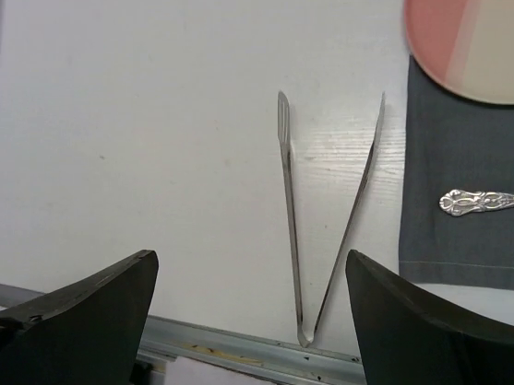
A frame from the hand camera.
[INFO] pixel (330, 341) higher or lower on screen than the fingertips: Lower
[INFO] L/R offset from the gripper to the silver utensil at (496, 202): Right: 22 centimetres
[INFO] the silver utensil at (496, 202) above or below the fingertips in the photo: Above
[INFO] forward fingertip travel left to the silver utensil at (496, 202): 15 centimetres
